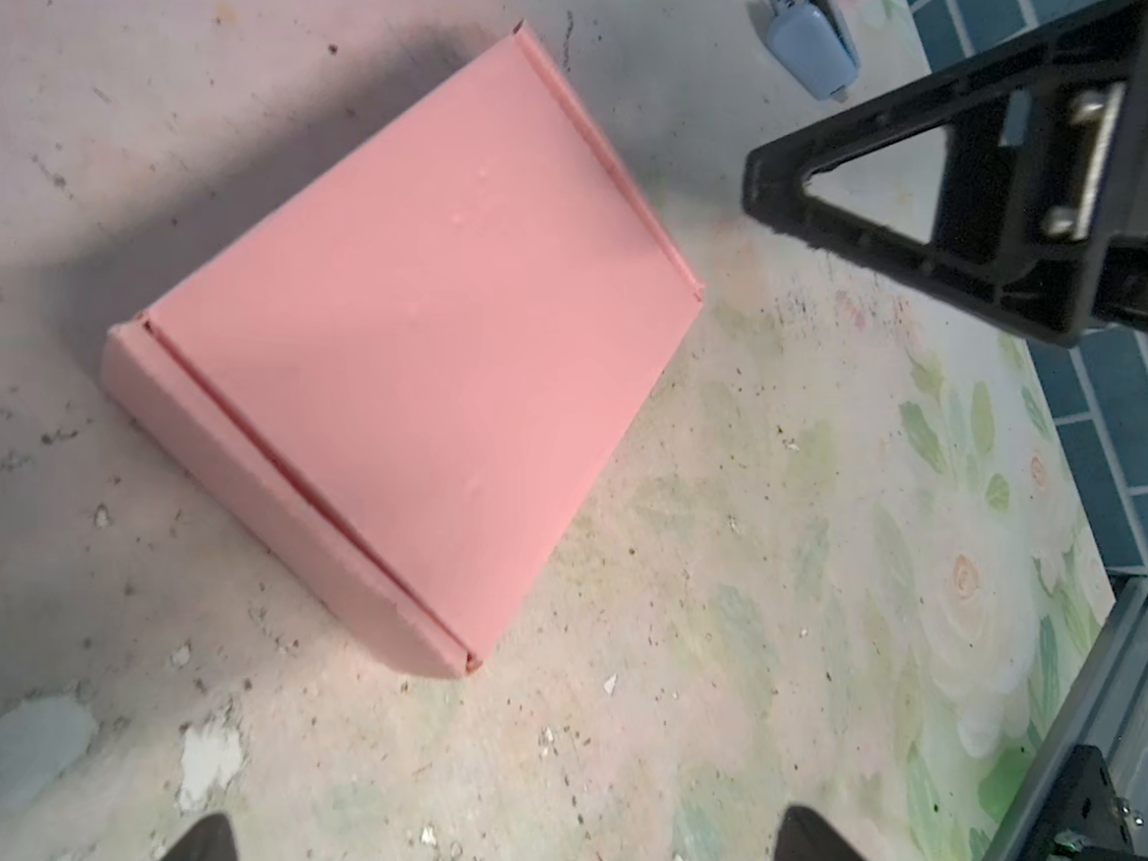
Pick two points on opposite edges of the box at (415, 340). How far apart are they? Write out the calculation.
Physical size ≈ 10.3 cm
Edge pixels: (303, 190), (561, 537)
Size in the image = sqrt((561 - 303)^2 + (537 - 190)^2) = 432 px
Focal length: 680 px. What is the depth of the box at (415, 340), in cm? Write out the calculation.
Distance from the camera = focal length * physical size / size in the image = 680 * 10.3 / 432 = 16.2 cm
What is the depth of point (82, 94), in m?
0.178
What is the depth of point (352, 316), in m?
0.161
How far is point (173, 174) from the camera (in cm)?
18.7
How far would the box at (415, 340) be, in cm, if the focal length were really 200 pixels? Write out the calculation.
Distance from the camera = focal length * physical size / size in the image = 200 * 10.3 / 432 = 4.8 cm
